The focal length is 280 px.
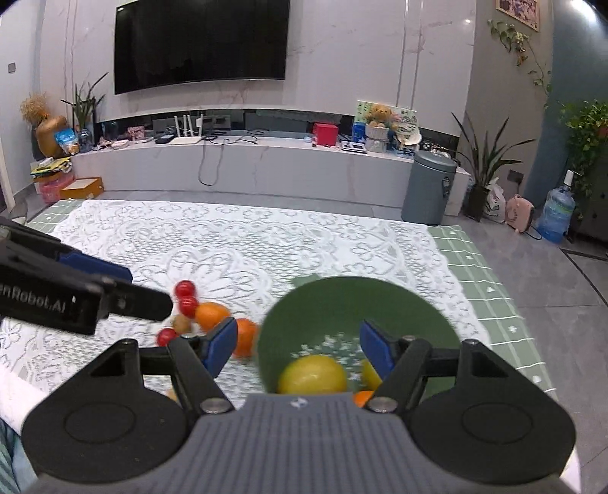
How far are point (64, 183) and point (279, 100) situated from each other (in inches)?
66.53

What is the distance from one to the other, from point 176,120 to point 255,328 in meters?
1.82

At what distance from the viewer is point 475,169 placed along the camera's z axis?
1578 mm

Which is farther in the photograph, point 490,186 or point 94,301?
point 490,186

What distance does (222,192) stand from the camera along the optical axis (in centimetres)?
169.0

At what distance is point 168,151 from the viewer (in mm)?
1548

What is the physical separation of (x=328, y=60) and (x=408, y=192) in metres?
0.94

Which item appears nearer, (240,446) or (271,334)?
(240,446)

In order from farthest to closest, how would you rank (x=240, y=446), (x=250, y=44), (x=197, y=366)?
1. (x=250, y=44)
2. (x=197, y=366)
3. (x=240, y=446)

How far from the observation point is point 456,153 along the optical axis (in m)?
1.68

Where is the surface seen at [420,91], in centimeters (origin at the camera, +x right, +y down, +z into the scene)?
(78.1, -105.4, 149.0)

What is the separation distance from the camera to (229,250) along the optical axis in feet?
1.59

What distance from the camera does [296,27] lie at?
130.5 centimetres

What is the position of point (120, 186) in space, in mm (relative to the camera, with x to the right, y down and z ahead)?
(-1264, -491, 1687)

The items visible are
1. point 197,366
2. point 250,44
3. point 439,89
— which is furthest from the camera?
point 439,89

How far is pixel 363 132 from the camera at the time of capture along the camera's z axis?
1.65 m

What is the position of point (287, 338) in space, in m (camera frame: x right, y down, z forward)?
(-0.013, 0.087, 0.293)

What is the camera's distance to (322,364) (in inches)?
9.54

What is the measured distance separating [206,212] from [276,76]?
127.3 centimetres

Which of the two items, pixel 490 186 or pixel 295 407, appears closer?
pixel 295 407

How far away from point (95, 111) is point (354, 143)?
1990mm

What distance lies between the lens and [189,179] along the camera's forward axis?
1646mm

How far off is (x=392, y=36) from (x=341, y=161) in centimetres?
91.5
